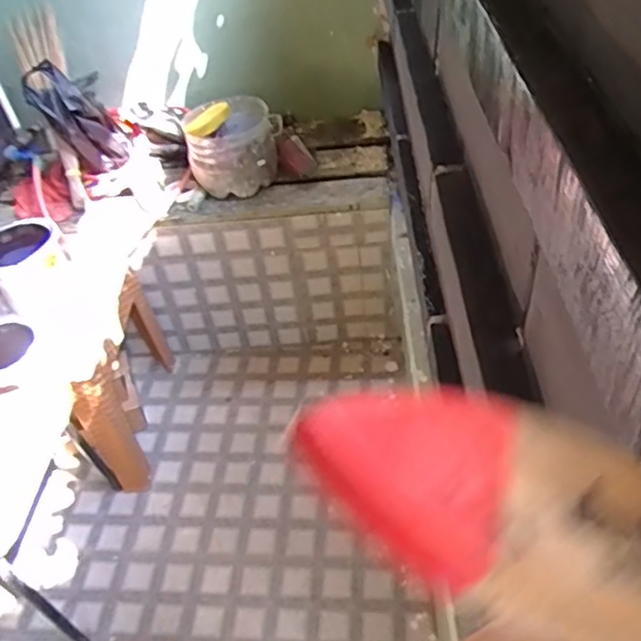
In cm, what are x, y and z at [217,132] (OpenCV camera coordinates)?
(-27.8, -50.8, 175.1)

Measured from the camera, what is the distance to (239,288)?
1.931 meters

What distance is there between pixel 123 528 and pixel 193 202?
0.913 metres

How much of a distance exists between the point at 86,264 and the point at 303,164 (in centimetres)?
67.2

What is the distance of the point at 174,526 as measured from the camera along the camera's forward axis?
1.714 meters

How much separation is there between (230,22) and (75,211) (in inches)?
26.81

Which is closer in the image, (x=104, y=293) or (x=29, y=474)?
(x=29, y=474)

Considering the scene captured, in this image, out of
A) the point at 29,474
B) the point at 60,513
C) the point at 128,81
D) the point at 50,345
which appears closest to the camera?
the point at 29,474

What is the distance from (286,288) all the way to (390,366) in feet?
1.330

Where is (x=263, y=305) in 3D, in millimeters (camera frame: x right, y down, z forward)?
(-172, -45, 1964)

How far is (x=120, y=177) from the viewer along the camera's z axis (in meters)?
1.823

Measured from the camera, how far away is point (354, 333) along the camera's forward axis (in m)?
2.087

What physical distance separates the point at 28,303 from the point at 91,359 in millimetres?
276

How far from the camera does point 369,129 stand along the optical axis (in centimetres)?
201.0

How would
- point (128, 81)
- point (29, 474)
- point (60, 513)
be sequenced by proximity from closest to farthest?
point (29, 474)
point (60, 513)
point (128, 81)

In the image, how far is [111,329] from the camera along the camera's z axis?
1610mm

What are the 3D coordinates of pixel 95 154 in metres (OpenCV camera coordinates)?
(-0.615, -0.454, 1.782)

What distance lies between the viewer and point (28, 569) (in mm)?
1671

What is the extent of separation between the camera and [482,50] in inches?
20.85

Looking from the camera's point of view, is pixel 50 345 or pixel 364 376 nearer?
pixel 50 345

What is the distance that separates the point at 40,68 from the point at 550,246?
64.68 inches

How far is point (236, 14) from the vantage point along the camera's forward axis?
1.806 meters

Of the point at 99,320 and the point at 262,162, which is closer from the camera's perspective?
the point at 99,320
